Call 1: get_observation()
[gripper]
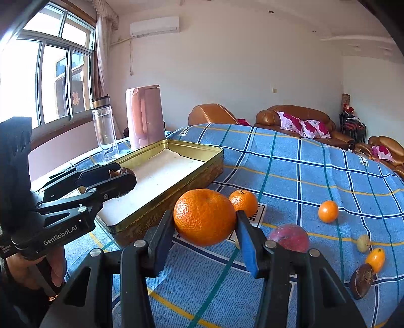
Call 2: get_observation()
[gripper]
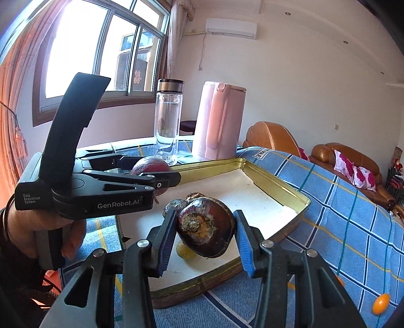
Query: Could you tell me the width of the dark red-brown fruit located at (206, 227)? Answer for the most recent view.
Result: 4.1 cm
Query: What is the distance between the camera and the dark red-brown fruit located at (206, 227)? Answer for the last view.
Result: About 9.8 cm.
